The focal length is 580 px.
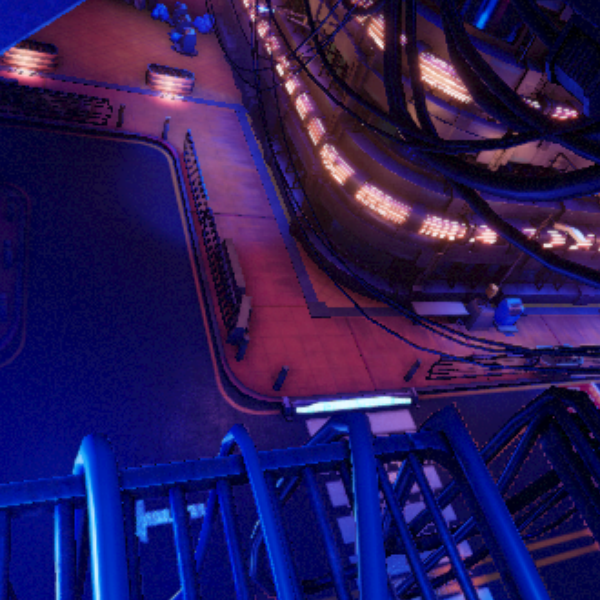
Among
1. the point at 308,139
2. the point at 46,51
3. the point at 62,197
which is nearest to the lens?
the point at 62,197

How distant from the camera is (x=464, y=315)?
74.8ft

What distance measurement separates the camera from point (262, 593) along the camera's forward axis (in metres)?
14.3

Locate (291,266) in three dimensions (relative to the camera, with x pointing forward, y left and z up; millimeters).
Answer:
(22720, 234, 1353)

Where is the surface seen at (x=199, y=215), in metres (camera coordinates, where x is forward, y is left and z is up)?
(23.02, 3.84, 3.35)

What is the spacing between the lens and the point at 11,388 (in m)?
16.2

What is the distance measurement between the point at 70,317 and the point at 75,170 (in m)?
7.56

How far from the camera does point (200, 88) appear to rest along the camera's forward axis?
30406 mm

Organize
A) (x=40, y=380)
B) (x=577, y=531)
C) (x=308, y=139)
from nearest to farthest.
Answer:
(x=40, y=380) < (x=577, y=531) < (x=308, y=139)

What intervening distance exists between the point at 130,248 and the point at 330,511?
37.1ft

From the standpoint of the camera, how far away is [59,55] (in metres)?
28.3

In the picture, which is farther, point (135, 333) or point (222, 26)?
point (222, 26)

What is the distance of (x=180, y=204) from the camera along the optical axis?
23606mm

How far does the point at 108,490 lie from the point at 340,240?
2125 centimetres

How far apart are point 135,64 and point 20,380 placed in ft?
64.4

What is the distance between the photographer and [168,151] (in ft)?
84.9

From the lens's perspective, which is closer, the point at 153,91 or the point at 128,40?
the point at 153,91

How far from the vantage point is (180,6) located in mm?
34237

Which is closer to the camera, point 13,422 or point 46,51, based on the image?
point 13,422

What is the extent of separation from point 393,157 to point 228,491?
1861 centimetres

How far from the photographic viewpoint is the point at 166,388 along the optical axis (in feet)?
57.5

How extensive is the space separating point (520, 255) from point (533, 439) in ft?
64.5

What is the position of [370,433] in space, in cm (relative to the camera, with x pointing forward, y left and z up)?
(238, -29, -54)
